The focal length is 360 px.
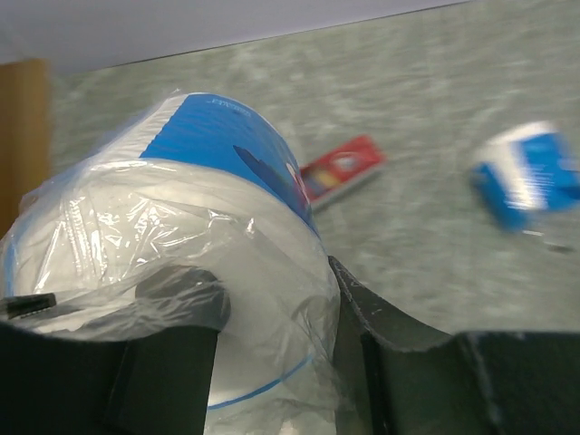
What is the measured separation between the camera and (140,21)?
1.798 ft

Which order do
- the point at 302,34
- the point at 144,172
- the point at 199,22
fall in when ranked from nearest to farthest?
the point at 144,172 < the point at 199,22 < the point at 302,34

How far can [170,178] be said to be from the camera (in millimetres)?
117

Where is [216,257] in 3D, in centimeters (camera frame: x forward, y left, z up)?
(11.0, 2.3, -1.2)

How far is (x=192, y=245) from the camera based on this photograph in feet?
0.36

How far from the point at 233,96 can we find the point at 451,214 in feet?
1.29

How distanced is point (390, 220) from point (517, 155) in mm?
181

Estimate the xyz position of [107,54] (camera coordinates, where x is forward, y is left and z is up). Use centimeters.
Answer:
(58.8, 30.4, 27.6)

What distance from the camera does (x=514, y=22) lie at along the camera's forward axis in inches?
25.18

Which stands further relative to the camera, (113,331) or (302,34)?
(302,34)

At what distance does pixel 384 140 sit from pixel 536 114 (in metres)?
0.26

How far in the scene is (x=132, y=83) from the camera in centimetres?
59.6

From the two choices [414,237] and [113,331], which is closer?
[113,331]

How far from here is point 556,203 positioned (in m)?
0.43

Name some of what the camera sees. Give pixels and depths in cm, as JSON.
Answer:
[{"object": "blue-and-white roll", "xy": [208, 181], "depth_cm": 11.9}]

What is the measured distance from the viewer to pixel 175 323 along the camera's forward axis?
83 millimetres

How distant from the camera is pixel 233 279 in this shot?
11.0 cm

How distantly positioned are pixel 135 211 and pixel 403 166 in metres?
0.50
